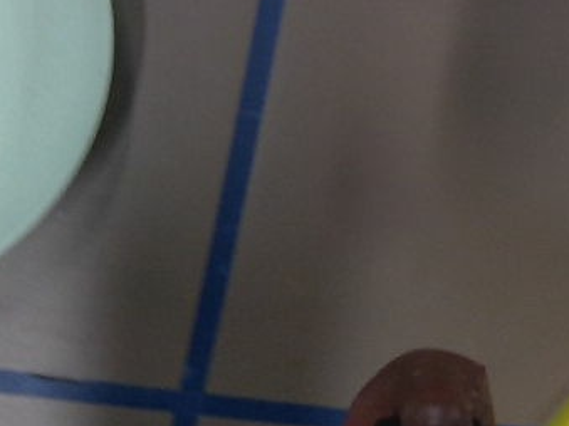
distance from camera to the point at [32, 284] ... 12.9 inches.
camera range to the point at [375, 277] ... 13.3 inches.
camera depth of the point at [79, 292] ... 13.0 inches.
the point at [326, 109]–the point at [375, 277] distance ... 3.0 inches.
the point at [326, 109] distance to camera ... 12.4 inches.
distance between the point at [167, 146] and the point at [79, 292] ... 2.7 inches.
